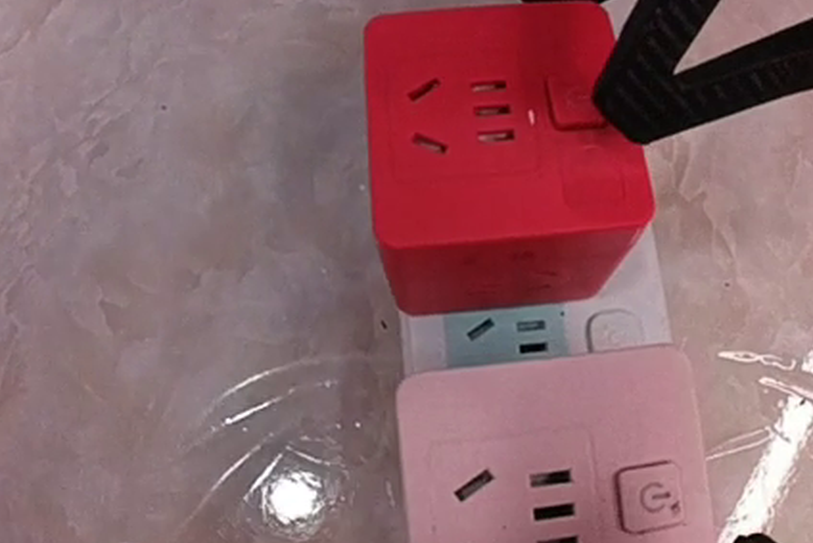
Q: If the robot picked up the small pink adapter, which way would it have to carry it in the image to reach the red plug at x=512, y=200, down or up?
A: up
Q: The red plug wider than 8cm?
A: no
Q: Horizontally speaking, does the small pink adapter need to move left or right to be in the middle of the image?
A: left
